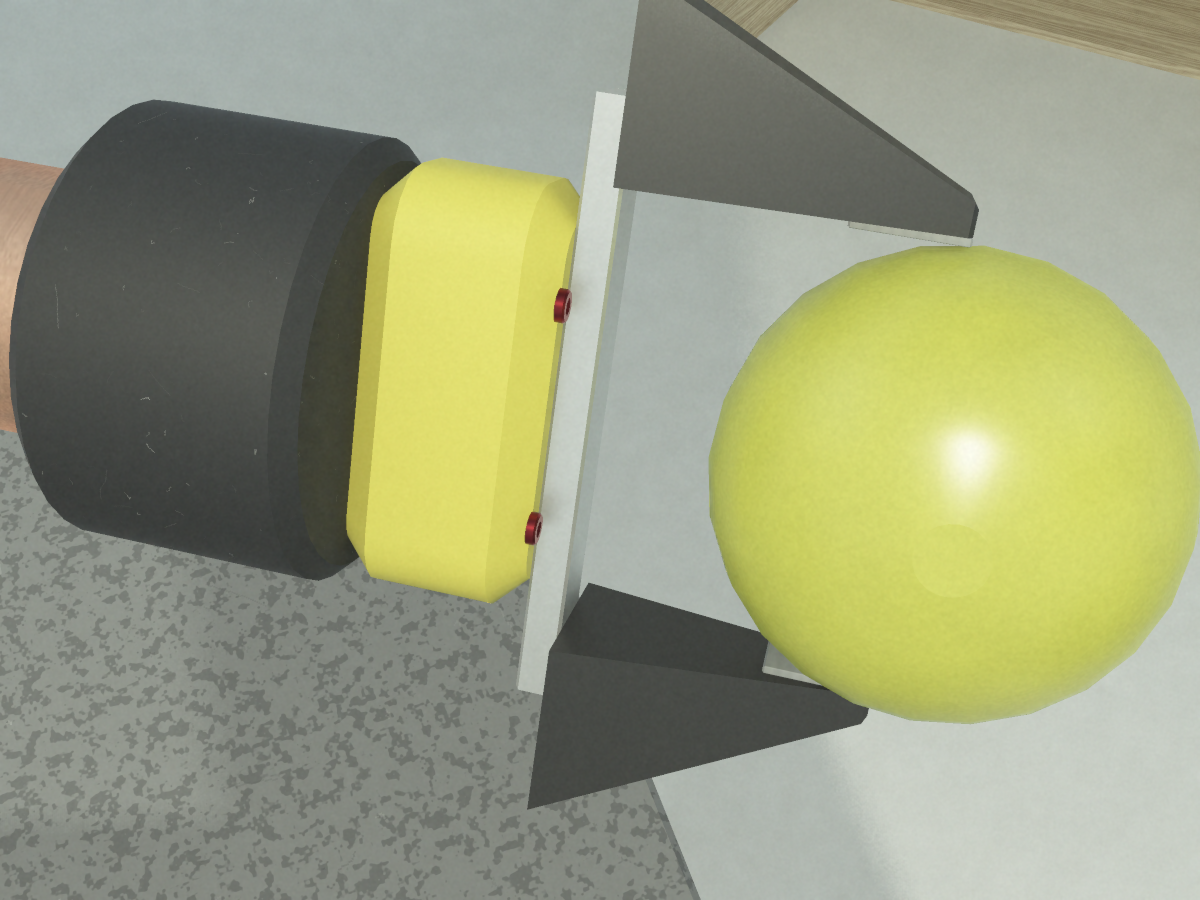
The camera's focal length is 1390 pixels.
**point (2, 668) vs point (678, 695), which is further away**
Point (2, 668)

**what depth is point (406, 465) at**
Approx. 0.203 m

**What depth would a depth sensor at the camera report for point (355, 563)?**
Approx. 0.363 m

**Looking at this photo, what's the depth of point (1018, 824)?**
Approx. 1.264 m

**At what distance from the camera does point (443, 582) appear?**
Approx. 0.209 m

